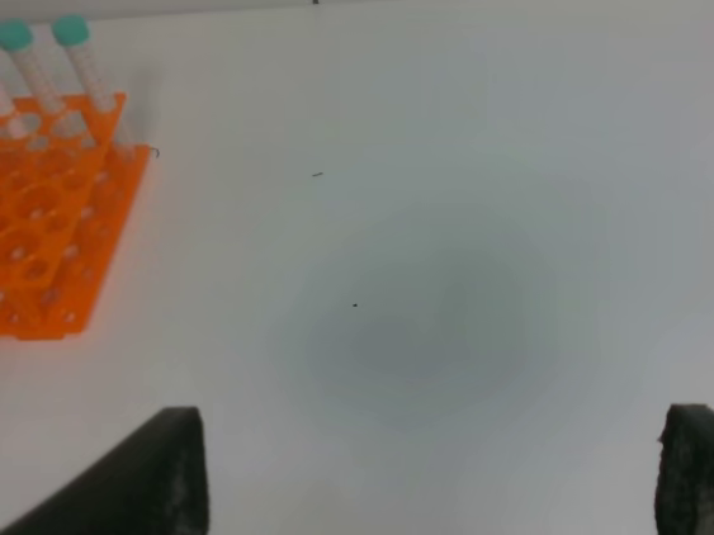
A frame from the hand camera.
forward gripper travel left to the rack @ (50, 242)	32.3 cm
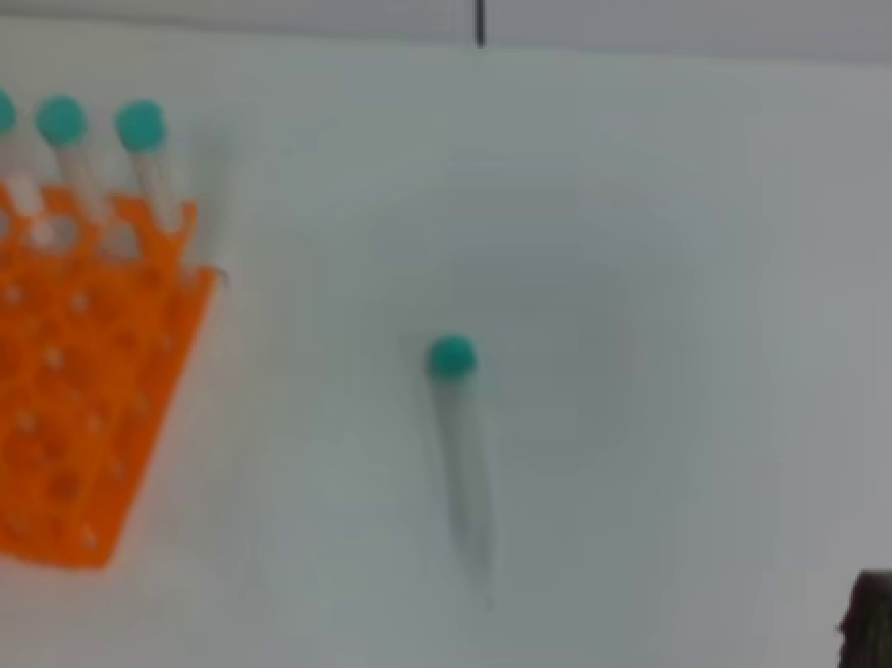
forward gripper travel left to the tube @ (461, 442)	38.7 cm
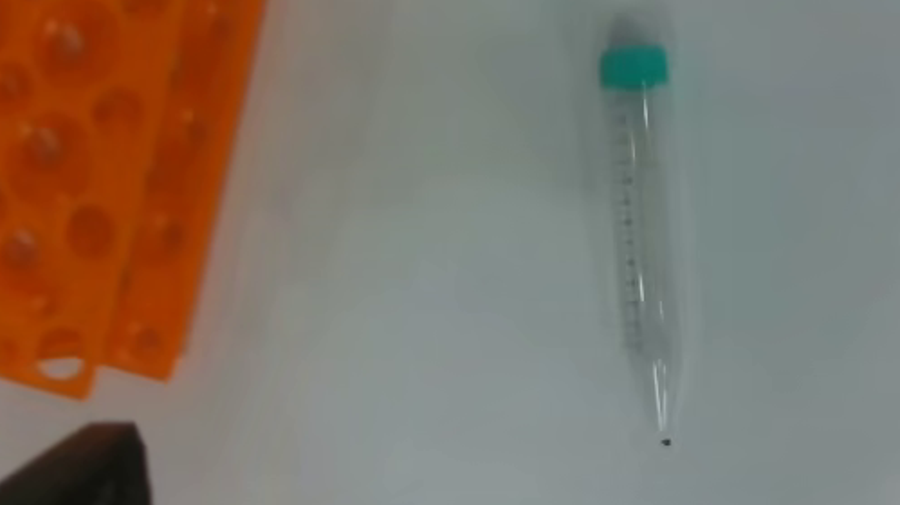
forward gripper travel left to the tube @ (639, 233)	22.3 cm
